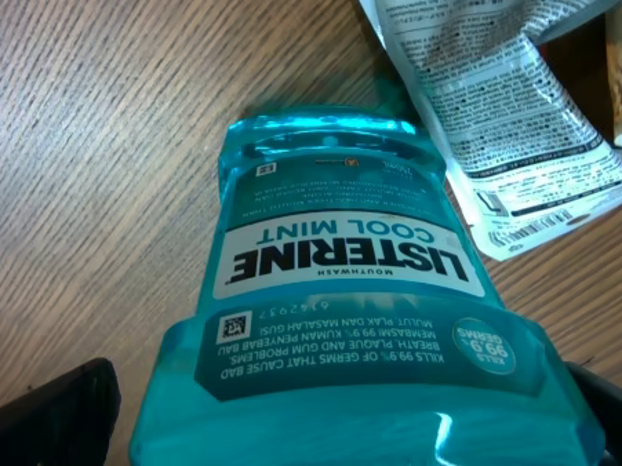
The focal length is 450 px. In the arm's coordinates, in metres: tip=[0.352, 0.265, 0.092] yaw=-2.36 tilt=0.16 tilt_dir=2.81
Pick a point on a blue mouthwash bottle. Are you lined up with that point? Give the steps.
Blue mouthwash bottle: at (352, 357)
Spot straight below the gripper: (317, 167)
Error right in the image ≈ 0.002 m
Error up in the image ≈ 0.026 m, after correcting for the viewing angle (in raw pixels, the point is below the landing spot)
Image right, in the arm's axes = (cos(yaw), sin(yaw)) = (cos(-2.36), sin(-2.36)) = (-0.710, -0.704)
Image up, in the arm's axes = (-sin(yaw), cos(yaw)) = (0.704, -0.710)
Move = error right × image right + error up × image up = 0.002 × (-0.710, -0.704) + 0.026 × (0.704, -0.710) = (0.017, -0.020) m
Target = tip + move = (0.352, 0.265) + (0.017, -0.020) = (0.369, 0.245) m
Length of the move = √(0.017² + (-0.020)²) = 0.026 m
Lined up (within 0.02 m)? 0.026 ≥ 0.02, so no
